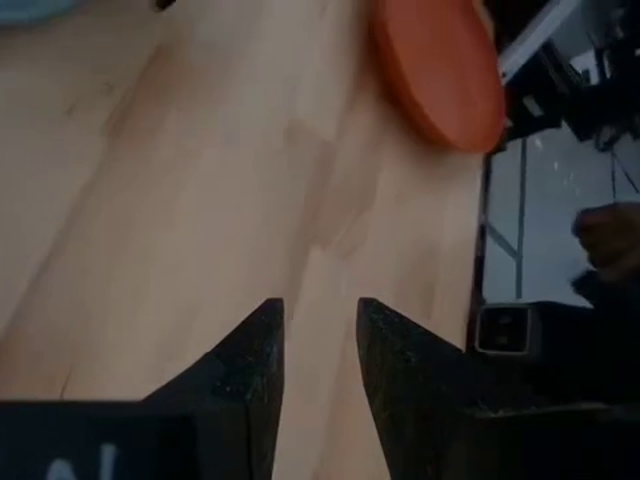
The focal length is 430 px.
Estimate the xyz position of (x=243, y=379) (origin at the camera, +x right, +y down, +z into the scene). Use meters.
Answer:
(-0.012, 0.021, 0.064)

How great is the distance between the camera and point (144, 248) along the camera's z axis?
20.8 cm

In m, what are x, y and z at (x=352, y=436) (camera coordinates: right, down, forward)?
(0.021, 0.130, 0.285)

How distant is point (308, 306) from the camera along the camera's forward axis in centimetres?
27.6

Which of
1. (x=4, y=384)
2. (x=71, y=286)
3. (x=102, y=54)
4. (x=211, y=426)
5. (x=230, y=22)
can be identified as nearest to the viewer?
(x=211, y=426)

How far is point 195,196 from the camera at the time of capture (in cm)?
23.2

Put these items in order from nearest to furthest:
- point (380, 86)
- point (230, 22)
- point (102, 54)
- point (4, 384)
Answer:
point (4, 384) → point (102, 54) → point (230, 22) → point (380, 86)

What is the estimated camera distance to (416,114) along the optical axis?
0.367m

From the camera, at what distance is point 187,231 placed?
22.6 cm

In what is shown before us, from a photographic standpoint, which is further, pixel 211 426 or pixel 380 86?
pixel 380 86

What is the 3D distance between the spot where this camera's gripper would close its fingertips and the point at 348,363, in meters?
0.194

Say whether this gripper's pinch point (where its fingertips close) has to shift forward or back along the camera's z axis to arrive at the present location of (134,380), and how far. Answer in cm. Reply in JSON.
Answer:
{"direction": "forward", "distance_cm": 8.4}

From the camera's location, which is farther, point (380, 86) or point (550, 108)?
point (550, 108)

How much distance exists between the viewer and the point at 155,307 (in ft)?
0.678

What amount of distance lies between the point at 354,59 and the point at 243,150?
151 millimetres

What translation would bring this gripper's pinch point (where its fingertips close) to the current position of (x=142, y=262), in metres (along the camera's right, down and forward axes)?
(-0.089, -0.009, 0.096)

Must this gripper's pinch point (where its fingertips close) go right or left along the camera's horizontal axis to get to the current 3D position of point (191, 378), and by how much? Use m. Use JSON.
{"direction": "left", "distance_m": 0.021}

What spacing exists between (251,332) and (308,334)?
195 millimetres

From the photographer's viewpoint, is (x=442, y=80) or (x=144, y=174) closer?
(x=144, y=174)

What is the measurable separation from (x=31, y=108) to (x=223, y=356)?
176 millimetres

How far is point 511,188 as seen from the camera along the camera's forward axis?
517mm

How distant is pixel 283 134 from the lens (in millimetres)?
286

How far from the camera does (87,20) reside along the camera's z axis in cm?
20.5

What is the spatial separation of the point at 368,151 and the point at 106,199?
0.689 ft

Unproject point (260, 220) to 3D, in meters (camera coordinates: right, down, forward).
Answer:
(-0.037, -0.012, 0.262)

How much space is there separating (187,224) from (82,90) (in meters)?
0.082

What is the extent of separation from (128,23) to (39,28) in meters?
0.046
